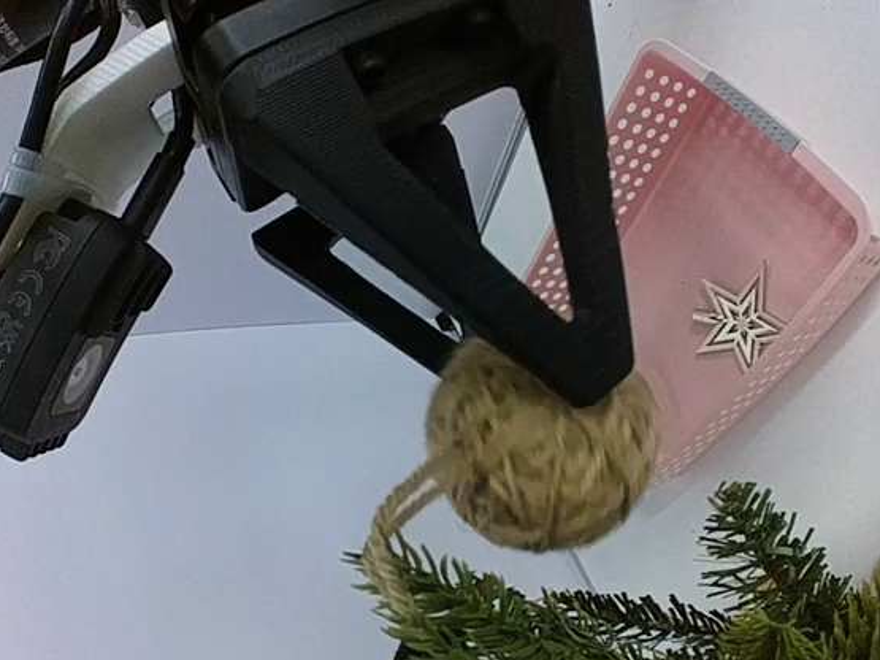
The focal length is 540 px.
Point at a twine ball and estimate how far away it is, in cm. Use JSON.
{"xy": [544, 475], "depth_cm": 10.0}
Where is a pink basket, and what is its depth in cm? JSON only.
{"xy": [725, 199], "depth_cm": 35.5}
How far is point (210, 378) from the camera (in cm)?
62.5
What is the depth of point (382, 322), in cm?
14.5
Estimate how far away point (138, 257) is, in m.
0.095
